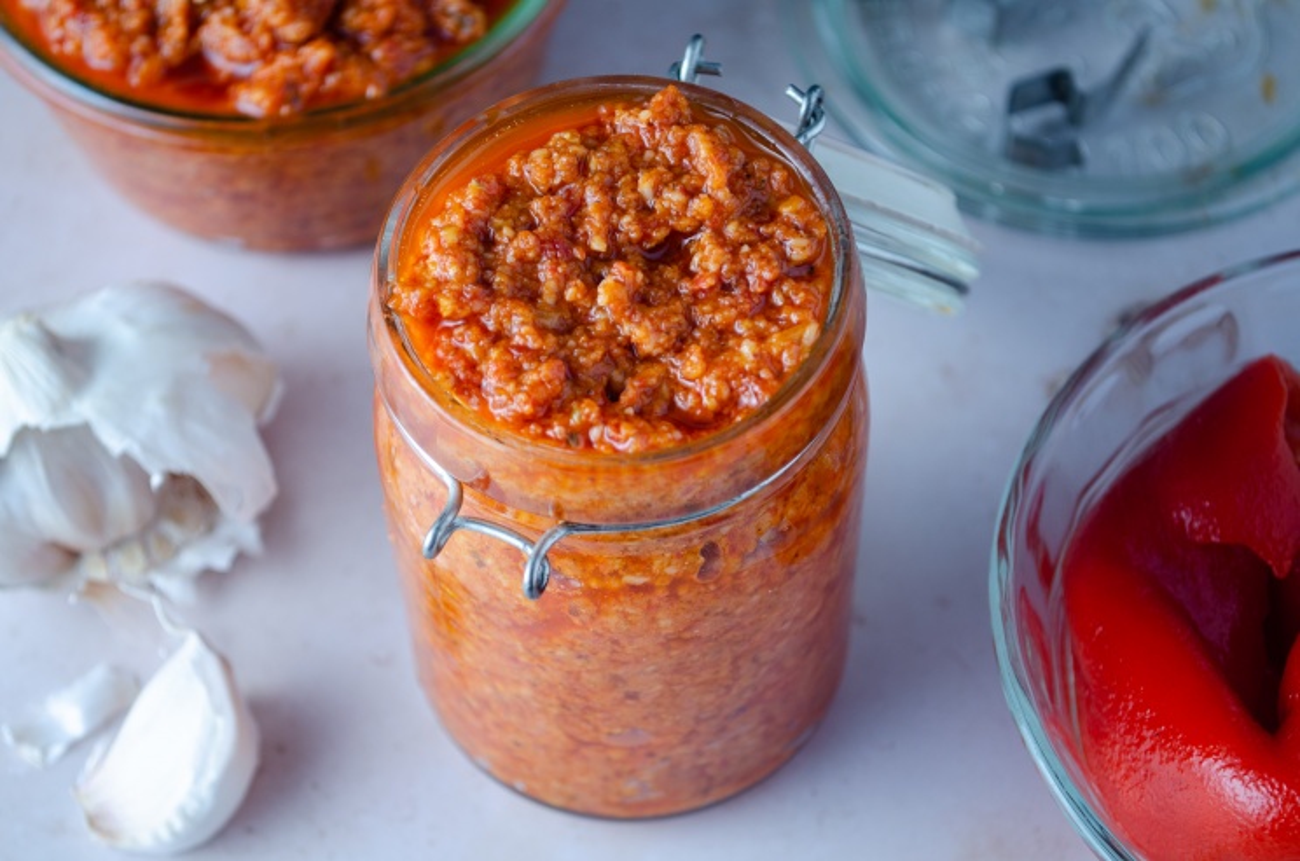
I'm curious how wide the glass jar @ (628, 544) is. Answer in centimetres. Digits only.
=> 7.5
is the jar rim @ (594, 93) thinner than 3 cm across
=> No.
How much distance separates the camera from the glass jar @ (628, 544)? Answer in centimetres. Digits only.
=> 38.8
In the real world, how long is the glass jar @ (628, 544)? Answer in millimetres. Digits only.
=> 119
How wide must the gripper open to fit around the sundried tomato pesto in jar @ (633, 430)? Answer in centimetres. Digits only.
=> 7.7
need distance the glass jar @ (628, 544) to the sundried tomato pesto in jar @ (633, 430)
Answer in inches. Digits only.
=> 0.8
